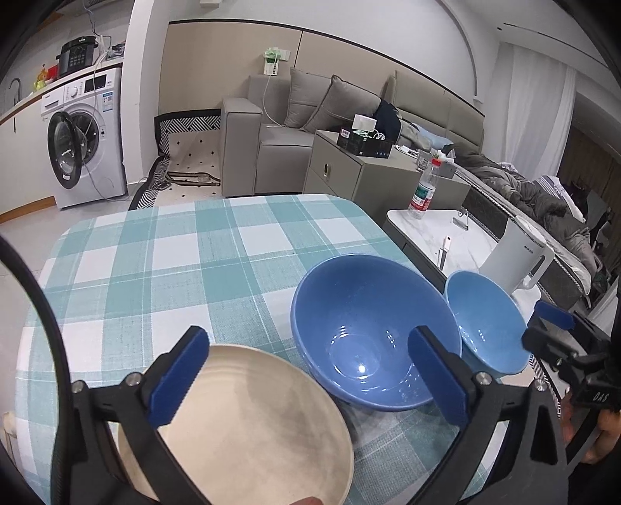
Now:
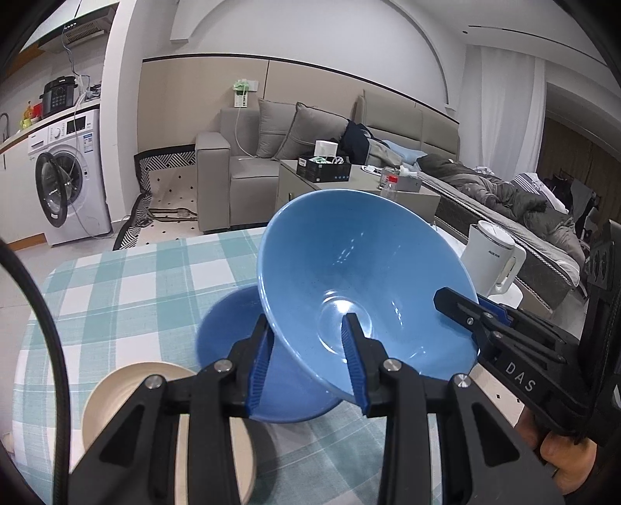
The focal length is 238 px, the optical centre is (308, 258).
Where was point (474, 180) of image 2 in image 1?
[499, 174]
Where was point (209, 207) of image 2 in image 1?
[235, 172]
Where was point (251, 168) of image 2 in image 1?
[280, 136]
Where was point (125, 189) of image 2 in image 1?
[144, 150]
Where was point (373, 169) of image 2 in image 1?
[407, 150]
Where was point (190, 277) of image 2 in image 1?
[240, 241]
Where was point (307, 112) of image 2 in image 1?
[342, 85]
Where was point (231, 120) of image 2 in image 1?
[260, 87]
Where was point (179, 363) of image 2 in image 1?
[240, 342]
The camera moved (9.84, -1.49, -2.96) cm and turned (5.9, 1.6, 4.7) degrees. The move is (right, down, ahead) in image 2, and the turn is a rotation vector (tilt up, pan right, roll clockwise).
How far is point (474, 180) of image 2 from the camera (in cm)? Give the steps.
Match in image 1: (499, 174)
Lens distortion: too large to triangulate
Estimated depth ≈ 138.9 cm
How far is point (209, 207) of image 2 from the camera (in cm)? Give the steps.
Match in image 1: (235, 172)
Lens distortion: too large to triangulate
Estimated depth ≈ 125.0 cm
